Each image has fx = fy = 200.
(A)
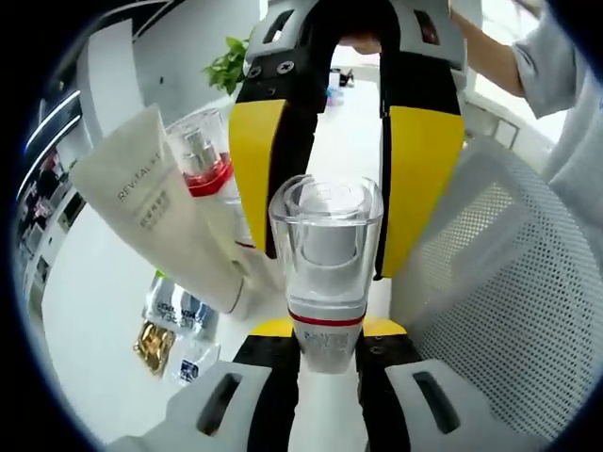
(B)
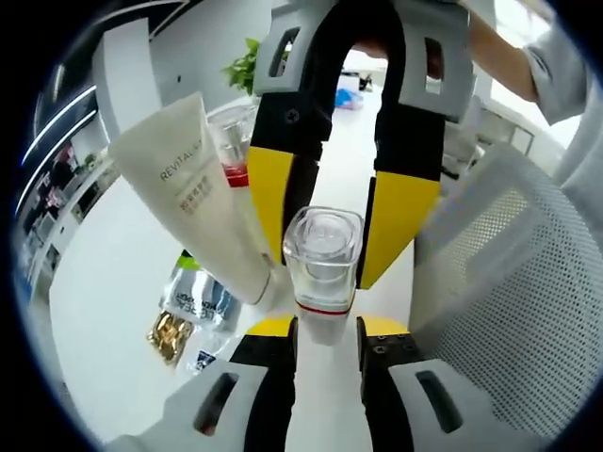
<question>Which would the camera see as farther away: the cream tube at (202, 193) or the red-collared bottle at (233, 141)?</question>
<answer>red-collared bottle</answer>
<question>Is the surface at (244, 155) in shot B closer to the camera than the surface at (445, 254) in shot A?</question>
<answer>Yep</answer>
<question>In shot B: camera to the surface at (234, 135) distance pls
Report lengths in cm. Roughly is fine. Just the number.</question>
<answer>10</answer>
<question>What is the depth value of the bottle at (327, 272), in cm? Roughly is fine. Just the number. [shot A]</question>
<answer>5</answer>
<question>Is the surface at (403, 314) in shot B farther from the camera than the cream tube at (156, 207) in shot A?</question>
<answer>Yep</answer>
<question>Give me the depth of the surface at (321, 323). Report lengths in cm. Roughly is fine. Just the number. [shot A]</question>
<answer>6</answer>
